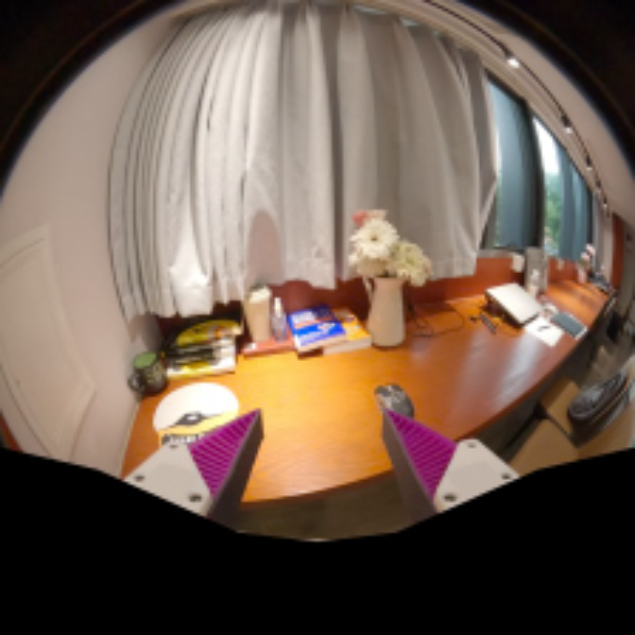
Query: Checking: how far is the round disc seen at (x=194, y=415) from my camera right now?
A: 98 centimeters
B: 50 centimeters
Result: B
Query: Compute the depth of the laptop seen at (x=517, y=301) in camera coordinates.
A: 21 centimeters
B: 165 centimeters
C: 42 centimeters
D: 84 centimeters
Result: D
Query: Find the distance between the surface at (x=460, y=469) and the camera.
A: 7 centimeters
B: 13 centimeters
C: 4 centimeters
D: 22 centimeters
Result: A
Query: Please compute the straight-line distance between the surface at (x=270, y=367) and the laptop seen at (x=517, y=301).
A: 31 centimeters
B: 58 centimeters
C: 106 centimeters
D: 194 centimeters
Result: C
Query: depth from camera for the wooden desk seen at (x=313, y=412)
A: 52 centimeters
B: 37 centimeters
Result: A
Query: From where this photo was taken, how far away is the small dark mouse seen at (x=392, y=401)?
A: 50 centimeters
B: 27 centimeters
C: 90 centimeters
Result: A
